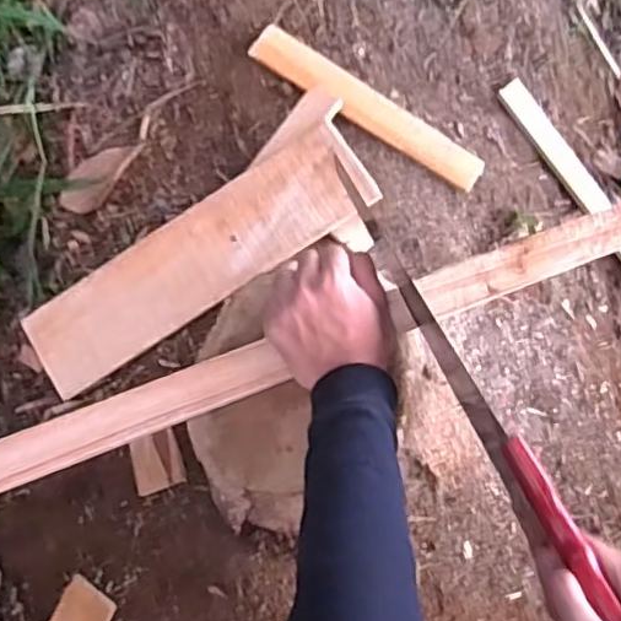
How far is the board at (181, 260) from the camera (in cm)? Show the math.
Opposite edges: (39, 361), (354, 157)
Real size: about 40.0 cm
Size in the image = sqrt((354 - 39)^2 + (361 - 157)^2) = 375 px
Focal length: about 710 px
Depth = focal length * real size / size in the image = 710 * 40.0 / 375 = 75.7 cm
